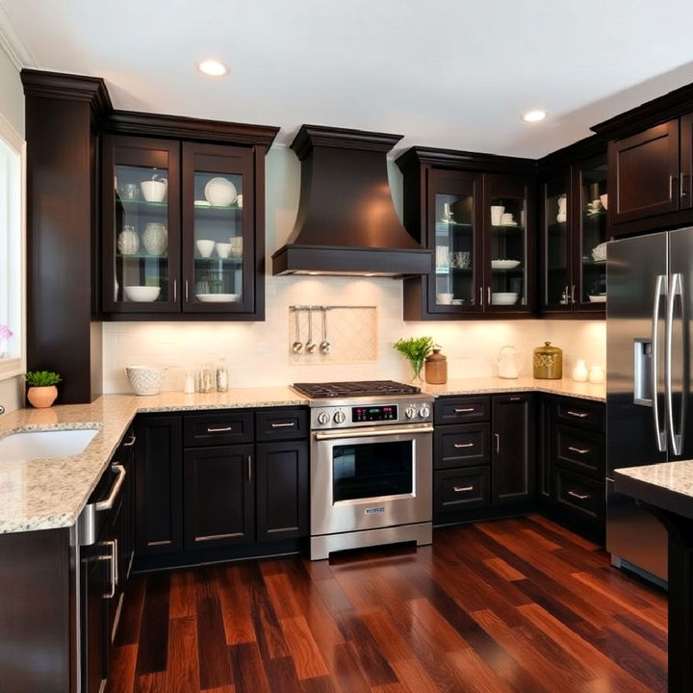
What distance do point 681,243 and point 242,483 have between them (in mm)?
2632

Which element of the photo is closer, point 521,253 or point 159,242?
point 159,242

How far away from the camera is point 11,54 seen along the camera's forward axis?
8.48ft

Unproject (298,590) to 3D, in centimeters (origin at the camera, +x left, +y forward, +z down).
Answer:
(25, 290, 127)

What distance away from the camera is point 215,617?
262 cm

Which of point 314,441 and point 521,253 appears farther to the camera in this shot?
point 521,253

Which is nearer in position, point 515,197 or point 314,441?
point 314,441

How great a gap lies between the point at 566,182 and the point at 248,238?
2.31 meters

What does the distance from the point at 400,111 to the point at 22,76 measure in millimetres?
2011

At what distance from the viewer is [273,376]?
3.95 m

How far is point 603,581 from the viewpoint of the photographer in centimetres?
295

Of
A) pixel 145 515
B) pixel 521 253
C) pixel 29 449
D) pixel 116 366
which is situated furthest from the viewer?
pixel 521 253

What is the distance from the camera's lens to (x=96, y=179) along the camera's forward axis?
3201mm

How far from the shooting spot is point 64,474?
5.24 feet

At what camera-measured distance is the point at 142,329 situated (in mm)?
3682

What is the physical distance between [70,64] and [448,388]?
285 centimetres

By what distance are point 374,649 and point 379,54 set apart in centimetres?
265

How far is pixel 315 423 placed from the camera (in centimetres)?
327

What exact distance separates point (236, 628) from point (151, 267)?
2.11 meters

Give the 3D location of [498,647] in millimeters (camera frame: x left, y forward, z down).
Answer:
(-642, 2352, 1274)

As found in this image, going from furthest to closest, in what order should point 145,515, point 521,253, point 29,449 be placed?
point 521,253 > point 145,515 > point 29,449

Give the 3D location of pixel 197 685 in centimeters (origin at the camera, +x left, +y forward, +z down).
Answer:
(57, 212, 130)

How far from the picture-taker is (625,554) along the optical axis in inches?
118
